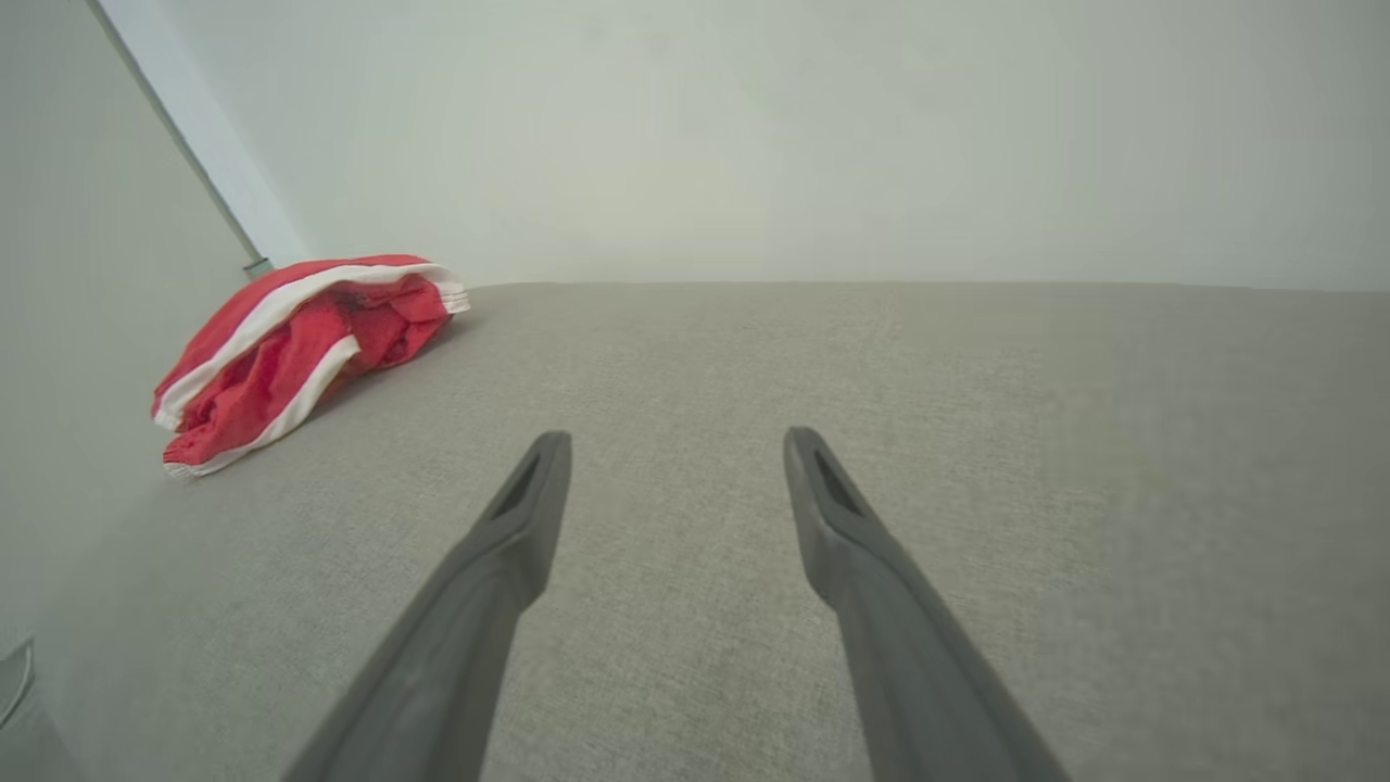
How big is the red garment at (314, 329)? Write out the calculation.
Real span ≈ 24.9 cm
Edge pixels: (160, 424), (427, 261)
Span in pixels = sqrt((427 - 160)^2 + (424 - 261)^2) = 313 px
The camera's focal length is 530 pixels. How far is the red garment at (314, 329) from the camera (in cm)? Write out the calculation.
Depth = focal length * real span / span in pixels = 530 * 24.9 / 313 = 42.2 cm
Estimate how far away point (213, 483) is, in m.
0.40
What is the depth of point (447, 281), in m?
0.46
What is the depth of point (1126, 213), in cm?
44.2
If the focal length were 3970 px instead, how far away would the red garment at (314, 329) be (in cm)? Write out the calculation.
Depth = focal length * real span / span in pixels = 3970 * 24.9 / 313 = 315.8 cm
